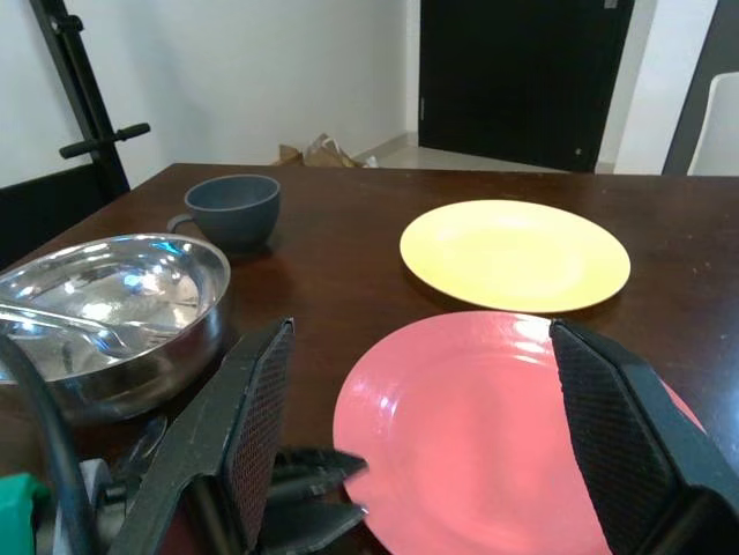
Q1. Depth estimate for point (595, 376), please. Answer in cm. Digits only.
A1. 8.7

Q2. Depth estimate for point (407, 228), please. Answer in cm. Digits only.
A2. 48.5

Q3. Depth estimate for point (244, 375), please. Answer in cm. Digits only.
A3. 8.2

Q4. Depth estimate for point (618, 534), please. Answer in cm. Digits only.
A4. 7.7

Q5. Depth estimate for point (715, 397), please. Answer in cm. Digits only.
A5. 30.0

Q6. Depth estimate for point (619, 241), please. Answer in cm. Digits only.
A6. 48.5

